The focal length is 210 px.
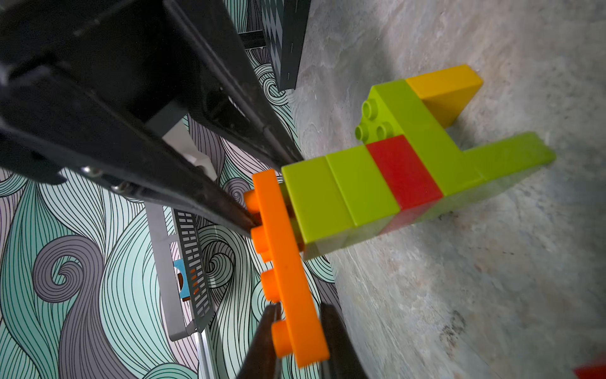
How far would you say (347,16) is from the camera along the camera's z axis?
0.218 metres

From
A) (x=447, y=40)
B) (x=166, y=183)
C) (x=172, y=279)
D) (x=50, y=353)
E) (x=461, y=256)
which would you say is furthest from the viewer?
(x=50, y=353)

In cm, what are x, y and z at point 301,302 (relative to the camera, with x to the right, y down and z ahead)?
(0.1, 3.0, 6.2)

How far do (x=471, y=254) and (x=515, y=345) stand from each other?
0.171ft

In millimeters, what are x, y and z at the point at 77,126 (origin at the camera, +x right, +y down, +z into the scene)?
(-68, -19, 65)

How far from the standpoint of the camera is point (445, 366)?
0.199 metres

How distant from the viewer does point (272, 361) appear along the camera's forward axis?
6.1 centimetres

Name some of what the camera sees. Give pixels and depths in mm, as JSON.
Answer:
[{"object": "orange brick", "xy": [288, 262], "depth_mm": 66}, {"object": "giraffe", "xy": [403, 173], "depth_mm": 88}]

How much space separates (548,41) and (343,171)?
3.68 inches

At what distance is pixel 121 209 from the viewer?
58.6 centimetres

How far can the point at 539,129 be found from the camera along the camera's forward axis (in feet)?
0.306

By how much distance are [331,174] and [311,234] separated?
0.085 ft

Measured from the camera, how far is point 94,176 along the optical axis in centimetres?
8.4

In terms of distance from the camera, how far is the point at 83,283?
0.550 meters

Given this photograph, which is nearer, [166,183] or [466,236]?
[166,183]

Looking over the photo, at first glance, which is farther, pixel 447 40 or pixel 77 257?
pixel 77 257

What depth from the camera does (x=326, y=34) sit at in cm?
27.5

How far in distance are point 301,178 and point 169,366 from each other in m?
0.717
